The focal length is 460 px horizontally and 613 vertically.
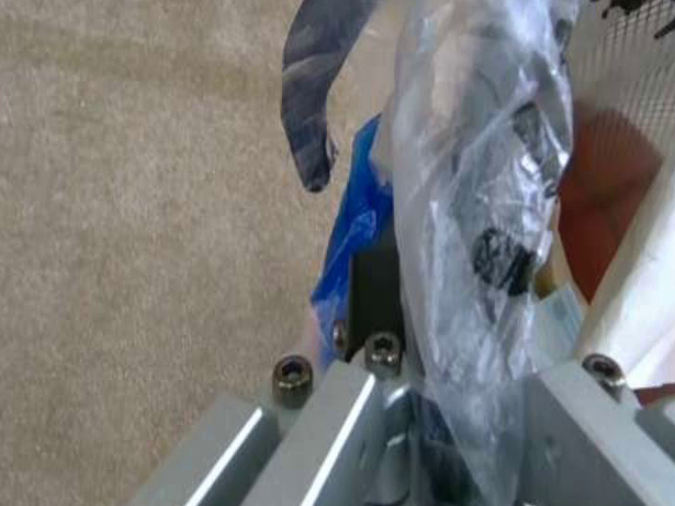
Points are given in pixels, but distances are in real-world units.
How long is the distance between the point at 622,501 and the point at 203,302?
0.444 metres

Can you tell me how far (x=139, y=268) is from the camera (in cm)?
46.6

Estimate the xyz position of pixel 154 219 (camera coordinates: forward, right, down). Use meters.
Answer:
(0.488, -0.190, -0.026)

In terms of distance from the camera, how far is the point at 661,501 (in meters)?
0.059

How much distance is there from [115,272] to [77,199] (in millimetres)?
72

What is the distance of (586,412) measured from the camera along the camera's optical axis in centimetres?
7.5

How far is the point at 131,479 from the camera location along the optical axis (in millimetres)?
402

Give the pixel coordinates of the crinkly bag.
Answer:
[483,182]

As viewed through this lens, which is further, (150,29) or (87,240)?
(150,29)

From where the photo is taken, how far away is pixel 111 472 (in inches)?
15.77

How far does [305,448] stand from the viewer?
0.074 metres

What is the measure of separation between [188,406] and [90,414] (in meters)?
0.080

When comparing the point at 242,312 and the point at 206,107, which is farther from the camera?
the point at 206,107

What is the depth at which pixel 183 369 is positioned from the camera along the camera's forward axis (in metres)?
0.445

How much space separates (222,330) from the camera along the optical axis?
46.8 centimetres

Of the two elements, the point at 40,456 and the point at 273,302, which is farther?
the point at 273,302

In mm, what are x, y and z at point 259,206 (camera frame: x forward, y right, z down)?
(529, -89, -40)

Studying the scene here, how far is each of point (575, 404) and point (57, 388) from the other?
1.454 ft
